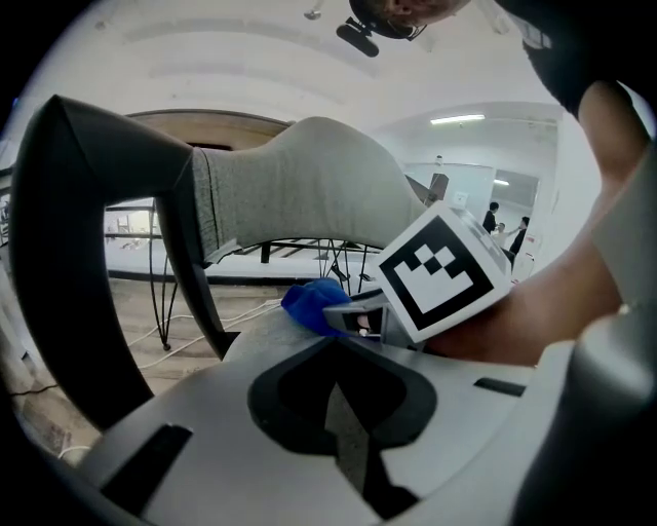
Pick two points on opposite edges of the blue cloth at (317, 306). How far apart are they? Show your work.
Actual size ≈ 8.1 cm
Opposite edges: (307, 326), (333, 279)
Size in the image = √((333 - 307)² + (326 - 279)²) = 54 px
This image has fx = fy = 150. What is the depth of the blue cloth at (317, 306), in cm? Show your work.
Depth = focal length · actual size / size in the image = 150 · 8.1 / 54 = 22.5 cm
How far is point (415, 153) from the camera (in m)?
3.240
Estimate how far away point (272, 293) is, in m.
0.915
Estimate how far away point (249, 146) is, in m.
0.300
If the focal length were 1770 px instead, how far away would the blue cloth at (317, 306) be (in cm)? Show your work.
Depth = focal length · actual size / size in the image = 1770 · 8.1 / 54 = 265.5 cm
